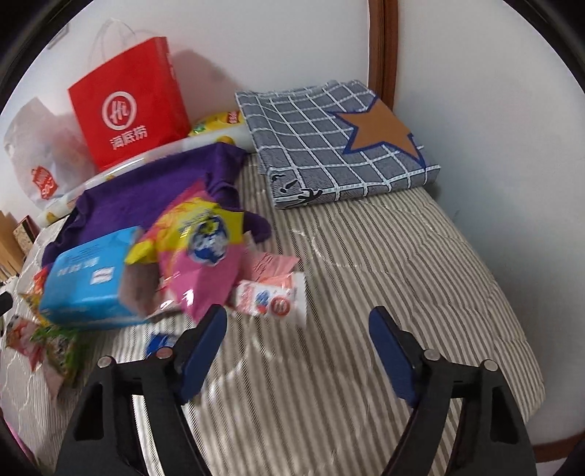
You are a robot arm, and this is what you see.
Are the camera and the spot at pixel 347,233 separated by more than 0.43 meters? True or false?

False.

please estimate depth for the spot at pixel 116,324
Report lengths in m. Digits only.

0.158

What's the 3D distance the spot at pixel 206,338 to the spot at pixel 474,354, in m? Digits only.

0.216

